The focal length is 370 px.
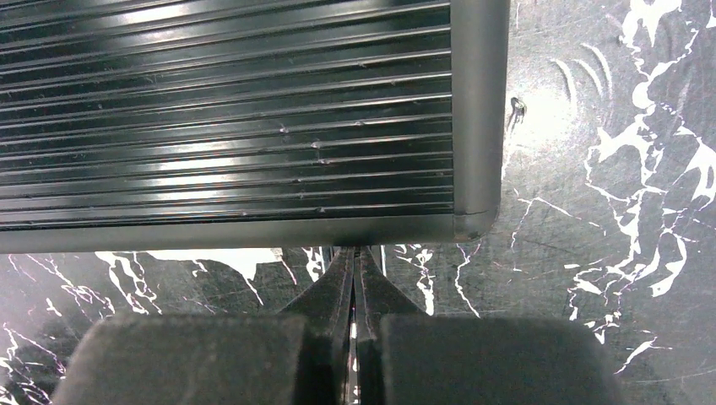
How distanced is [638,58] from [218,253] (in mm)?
215

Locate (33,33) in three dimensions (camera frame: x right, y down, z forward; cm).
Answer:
(-8.6, -4.6, 9.6)

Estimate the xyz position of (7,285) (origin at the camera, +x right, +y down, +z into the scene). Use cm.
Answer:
(-24.3, 5.5, 25.0)

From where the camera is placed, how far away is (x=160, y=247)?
12.7 cm

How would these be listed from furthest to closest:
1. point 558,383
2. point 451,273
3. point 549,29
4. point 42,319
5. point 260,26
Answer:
1. point 42,319
2. point 451,273
3. point 549,29
4. point 260,26
5. point 558,383

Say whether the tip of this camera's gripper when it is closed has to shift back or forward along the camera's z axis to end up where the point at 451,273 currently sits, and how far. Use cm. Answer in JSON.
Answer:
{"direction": "forward", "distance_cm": 4.3}

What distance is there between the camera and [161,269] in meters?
0.221

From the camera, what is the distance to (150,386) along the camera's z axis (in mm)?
30

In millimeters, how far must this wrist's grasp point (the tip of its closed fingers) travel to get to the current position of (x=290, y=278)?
73

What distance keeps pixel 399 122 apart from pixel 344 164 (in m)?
0.019

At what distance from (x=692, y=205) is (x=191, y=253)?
0.818 feet

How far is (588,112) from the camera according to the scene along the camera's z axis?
5.70 inches

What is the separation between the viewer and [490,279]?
19.0cm

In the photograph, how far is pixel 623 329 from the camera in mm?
193

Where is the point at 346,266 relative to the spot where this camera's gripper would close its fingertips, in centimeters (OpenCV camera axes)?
(0.4, 0.1, -3.4)

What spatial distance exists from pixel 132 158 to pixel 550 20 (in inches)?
5.90

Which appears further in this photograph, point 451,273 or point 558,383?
point 451,273

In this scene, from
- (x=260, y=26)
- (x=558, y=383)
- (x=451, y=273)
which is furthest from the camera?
(x=451, y=273)

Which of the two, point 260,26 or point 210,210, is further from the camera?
point 210,210

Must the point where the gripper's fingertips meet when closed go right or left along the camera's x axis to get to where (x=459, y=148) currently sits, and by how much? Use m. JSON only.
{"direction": "right", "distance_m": 0.034}

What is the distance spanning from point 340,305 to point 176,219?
0.067 m

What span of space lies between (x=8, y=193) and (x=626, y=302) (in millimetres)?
269

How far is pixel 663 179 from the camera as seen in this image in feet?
0.502

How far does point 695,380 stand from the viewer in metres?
0.203

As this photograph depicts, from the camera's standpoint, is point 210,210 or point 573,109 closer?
point 210,210

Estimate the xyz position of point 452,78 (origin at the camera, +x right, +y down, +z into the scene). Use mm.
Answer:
(22, -30, 87)

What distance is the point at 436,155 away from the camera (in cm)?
9.6
